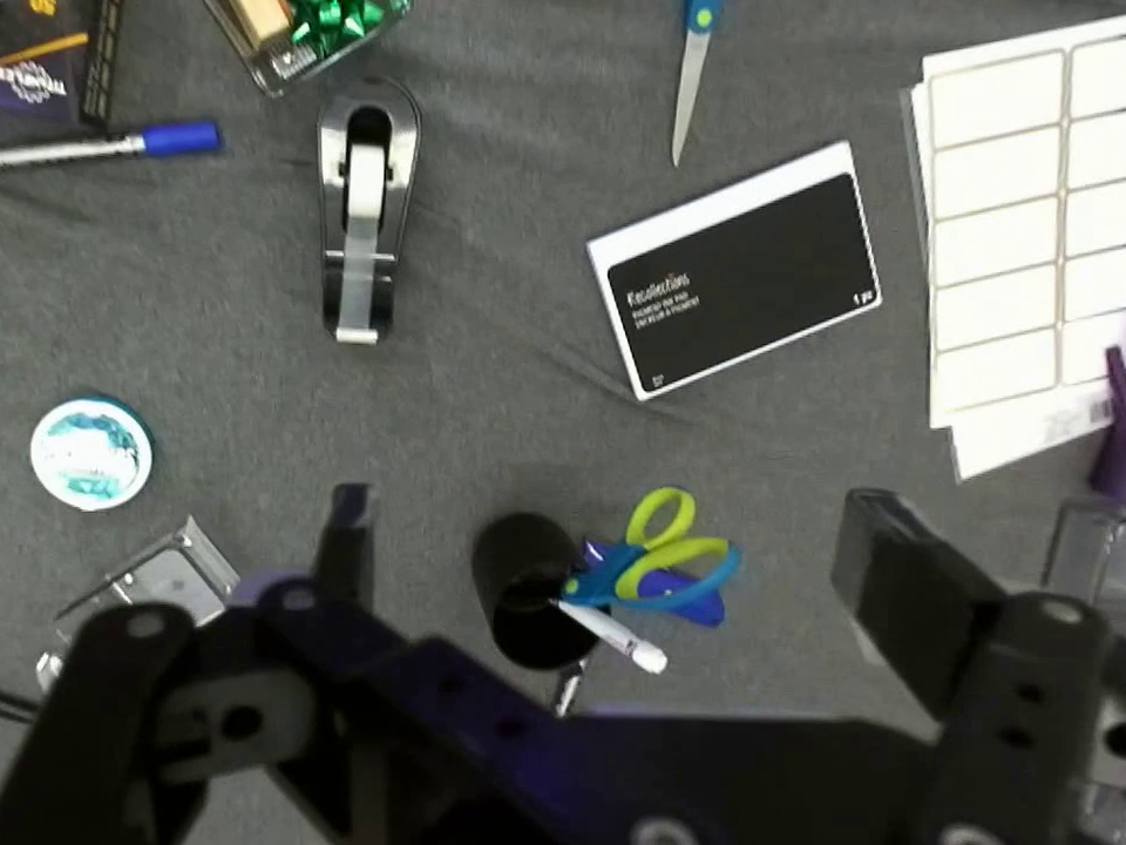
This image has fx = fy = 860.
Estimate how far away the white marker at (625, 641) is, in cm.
56.8
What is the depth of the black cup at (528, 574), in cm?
62.1
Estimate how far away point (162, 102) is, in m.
0.550
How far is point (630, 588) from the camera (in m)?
0.542
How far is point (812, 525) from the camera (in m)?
0.697
